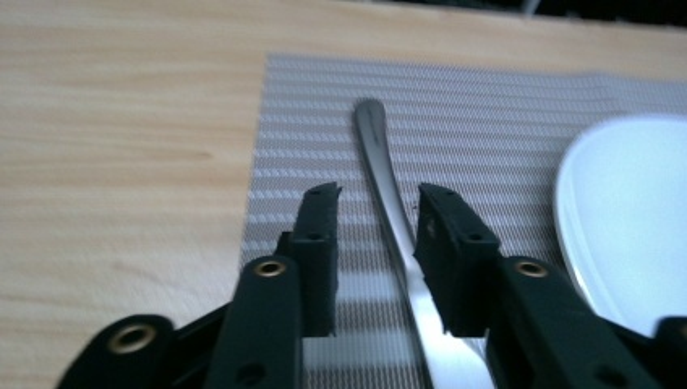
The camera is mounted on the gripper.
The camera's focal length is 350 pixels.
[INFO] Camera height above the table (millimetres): 128
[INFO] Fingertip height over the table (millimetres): 35
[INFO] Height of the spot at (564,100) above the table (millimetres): 0
